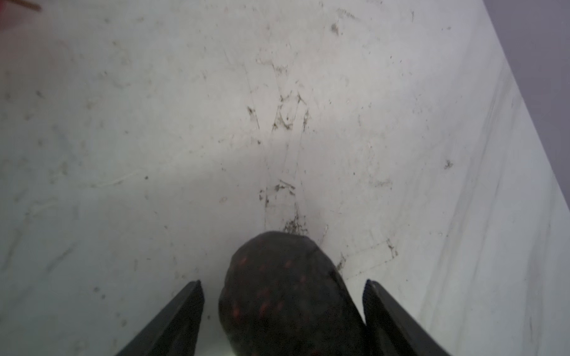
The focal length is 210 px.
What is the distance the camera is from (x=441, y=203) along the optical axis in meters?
0.177

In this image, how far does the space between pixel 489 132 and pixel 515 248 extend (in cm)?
11.1

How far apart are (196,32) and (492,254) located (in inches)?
11.35

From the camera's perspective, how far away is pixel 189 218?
10.4 centimetres

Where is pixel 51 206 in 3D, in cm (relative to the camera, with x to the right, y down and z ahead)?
(-9.4, 1.1, 8.5)

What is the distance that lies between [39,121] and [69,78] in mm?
21

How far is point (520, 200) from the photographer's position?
0.227 metres

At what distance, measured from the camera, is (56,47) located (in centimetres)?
9.2

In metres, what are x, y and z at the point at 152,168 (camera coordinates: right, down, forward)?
(-0.062, -0.004, 0.100)

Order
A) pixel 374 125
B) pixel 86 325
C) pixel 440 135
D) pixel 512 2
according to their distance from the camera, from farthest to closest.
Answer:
pixel 512 2, pixel 440 135, pixel 374 125, pixel 86 325

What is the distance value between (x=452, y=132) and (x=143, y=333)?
25.4 cm

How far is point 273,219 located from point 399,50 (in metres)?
0.178

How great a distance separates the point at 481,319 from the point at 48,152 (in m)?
0.298

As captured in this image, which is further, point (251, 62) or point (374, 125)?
point (374, 125)

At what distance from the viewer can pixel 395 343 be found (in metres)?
0.070

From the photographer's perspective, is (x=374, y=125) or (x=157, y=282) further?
(x=374, y=125)

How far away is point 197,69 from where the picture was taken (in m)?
0.114

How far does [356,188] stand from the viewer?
0.474ft

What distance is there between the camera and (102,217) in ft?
0.298

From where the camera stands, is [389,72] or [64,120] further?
[389,72]

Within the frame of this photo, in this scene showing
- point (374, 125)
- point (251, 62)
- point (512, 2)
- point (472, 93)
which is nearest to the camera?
point (251, 62)

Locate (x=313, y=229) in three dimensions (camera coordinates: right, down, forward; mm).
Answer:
(17, 29, 128)

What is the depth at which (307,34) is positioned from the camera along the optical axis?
14.6 centimetres
